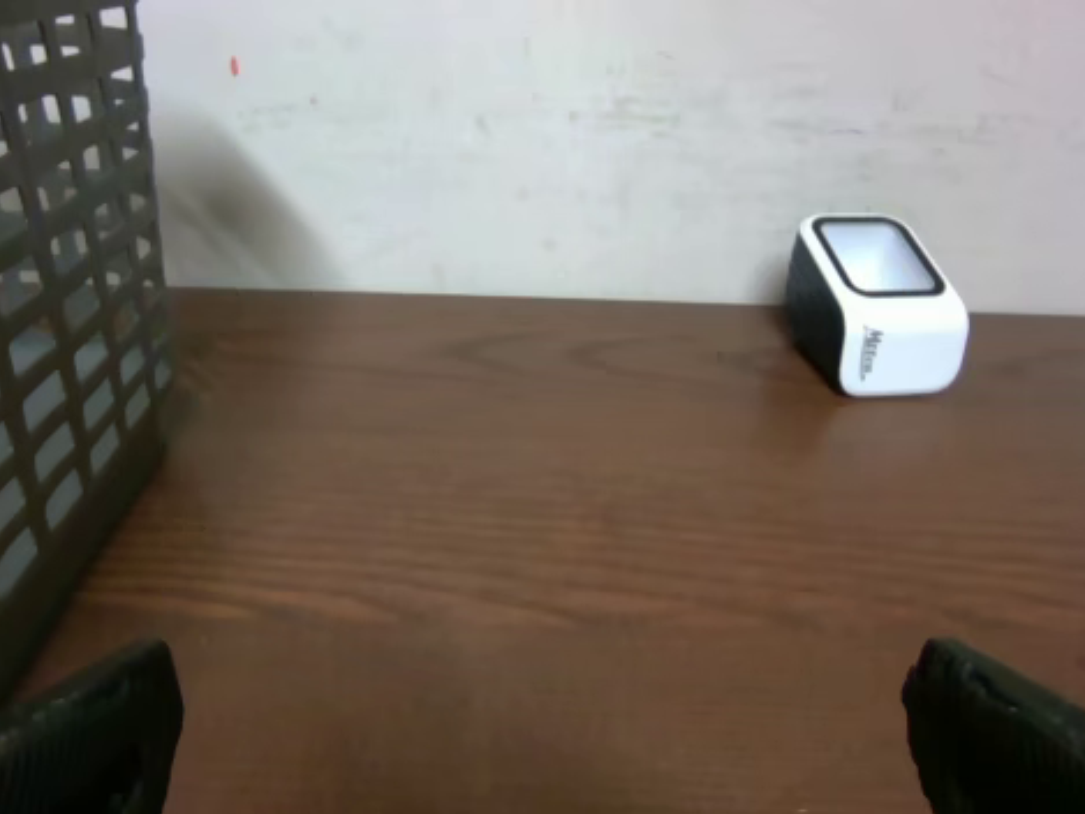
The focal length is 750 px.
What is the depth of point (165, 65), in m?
0.513
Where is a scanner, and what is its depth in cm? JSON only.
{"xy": [877, 311], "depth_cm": 46.2}
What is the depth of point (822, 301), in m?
0.490
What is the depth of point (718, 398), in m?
0.487
